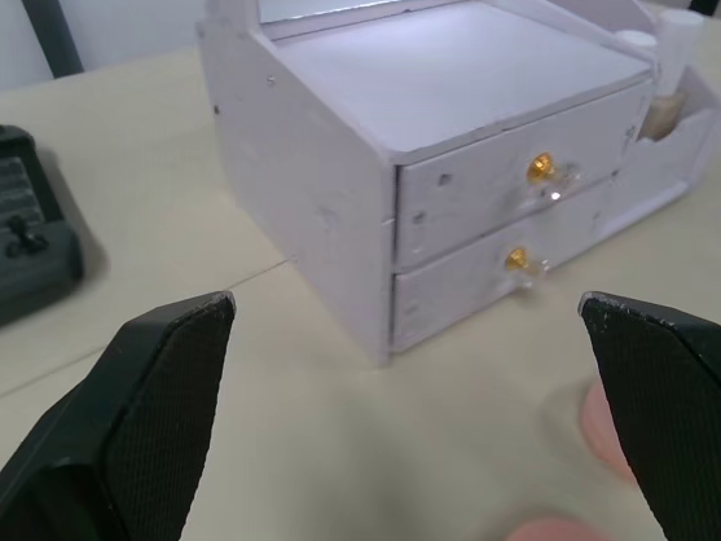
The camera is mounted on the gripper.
Query: If you measured straight from point [588, 159] to point [295, 40] with a ruler, what would you get?
Result: 160 millimetres
Query: distance camera point [11, 201]
Result: 334 millimetres
Query: Work out how far point [587, 303] is from the camera's viewpoint.
Result: 99 millimetres
Query: What's the camera depth reading for point [166, 337]?
Result: 72 millimetres
Query: What distance separates point [295, 40] from the camera?
Result: 265 millimetres
Query: How much greater is the camera distance to point [588, 159] than to point [383, 130]?
Result: 59 millimetres
Query: What is the Euclidean distance between point [619, 243] and point [587, 303]?
Result: 263 millimetres
Query: Estimate the distance from the camera to point [619, 243].
Result: 329 millimetres
